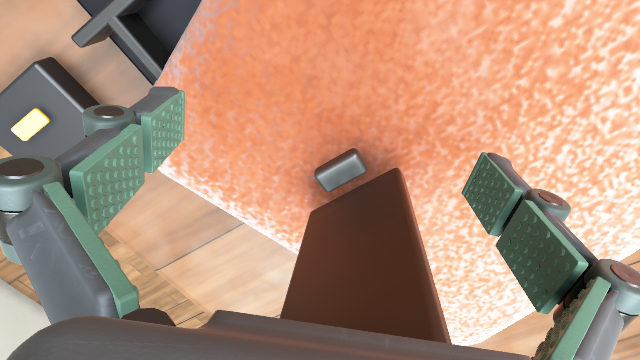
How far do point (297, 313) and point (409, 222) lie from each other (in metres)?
0.057

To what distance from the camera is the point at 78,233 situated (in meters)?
0.076

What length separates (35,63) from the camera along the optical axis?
237 mm

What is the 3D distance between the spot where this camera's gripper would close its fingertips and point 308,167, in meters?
0.049

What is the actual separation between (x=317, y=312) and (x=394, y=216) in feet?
0.176

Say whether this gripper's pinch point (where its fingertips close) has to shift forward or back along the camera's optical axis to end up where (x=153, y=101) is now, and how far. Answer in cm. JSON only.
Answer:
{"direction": "back", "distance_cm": 3.1}

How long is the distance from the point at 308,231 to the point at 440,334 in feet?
0.364

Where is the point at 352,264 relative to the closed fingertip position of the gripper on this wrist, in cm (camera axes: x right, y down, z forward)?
(0.7, 5.0, -2.8)

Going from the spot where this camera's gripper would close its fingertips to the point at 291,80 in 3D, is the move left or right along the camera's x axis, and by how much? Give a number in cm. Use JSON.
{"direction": "left", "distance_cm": 2.1}

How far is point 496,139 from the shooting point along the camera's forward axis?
8.04 inches

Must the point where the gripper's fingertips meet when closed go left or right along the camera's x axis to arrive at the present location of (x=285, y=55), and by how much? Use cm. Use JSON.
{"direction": "left", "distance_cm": 2.4}

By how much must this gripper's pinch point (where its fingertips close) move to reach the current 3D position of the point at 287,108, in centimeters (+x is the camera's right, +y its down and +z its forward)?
(-2.4, -2.3, 2.7)

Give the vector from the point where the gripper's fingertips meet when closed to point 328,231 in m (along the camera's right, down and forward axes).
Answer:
(-0.002, 0.043, 0.011)

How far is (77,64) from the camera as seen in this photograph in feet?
0.837

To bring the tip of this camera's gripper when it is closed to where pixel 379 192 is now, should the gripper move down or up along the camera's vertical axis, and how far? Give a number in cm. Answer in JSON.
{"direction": "down", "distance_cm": 2.3}

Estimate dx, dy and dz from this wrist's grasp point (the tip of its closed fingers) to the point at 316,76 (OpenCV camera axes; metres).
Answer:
(-0.008, -0.038, 0.018)

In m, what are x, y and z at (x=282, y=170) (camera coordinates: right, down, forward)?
(-0.023, -0.006, 0.217)

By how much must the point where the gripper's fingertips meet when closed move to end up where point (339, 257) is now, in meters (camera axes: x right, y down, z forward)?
(0.002, 0.050, -0.017)

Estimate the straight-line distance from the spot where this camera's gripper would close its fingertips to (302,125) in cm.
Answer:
3.9

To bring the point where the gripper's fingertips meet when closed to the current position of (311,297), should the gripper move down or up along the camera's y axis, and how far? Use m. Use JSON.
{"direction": "down", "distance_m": 0.062}
